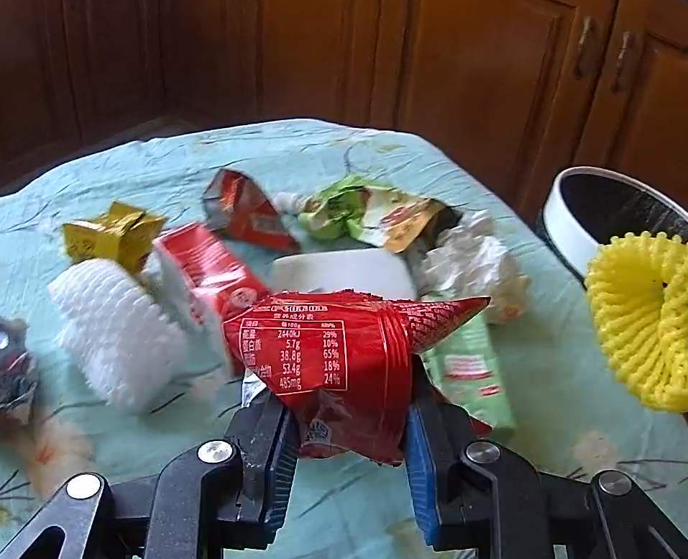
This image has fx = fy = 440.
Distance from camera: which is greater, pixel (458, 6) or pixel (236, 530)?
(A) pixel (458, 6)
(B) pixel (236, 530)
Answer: A
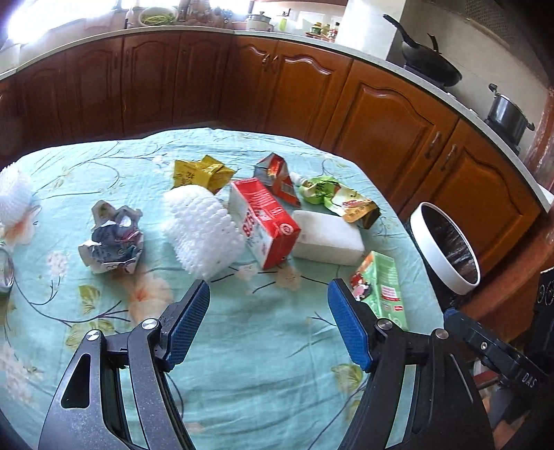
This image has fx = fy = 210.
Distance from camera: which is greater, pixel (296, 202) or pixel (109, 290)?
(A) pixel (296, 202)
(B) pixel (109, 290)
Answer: A
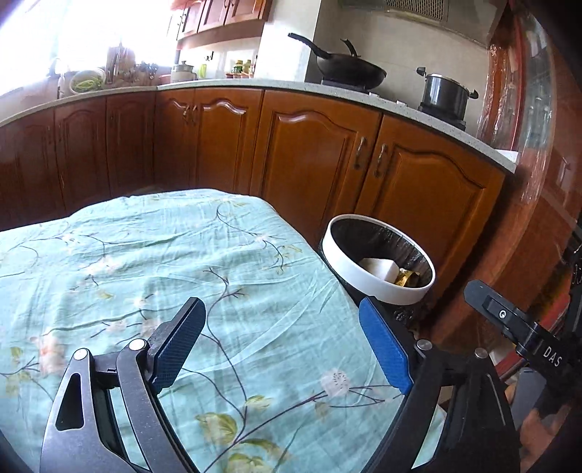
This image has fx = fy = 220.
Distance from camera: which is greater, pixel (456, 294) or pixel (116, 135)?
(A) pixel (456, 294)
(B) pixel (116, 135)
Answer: B
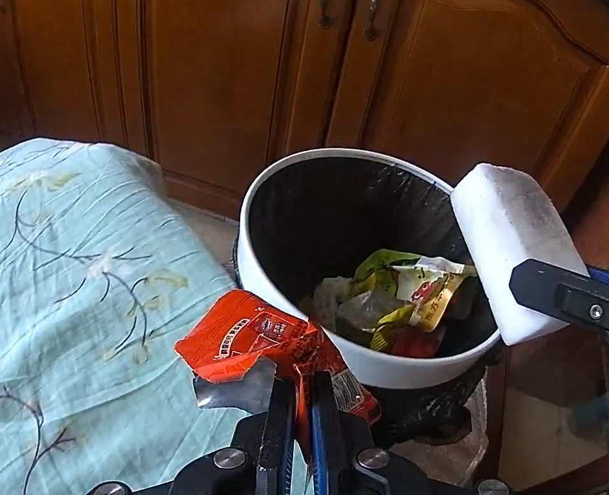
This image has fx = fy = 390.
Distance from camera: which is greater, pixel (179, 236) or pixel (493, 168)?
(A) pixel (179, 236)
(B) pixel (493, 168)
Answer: A
